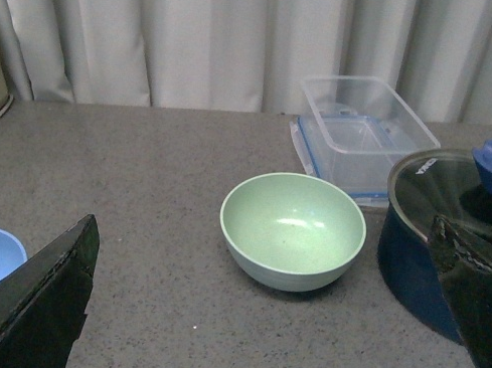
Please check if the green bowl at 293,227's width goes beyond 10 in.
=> No
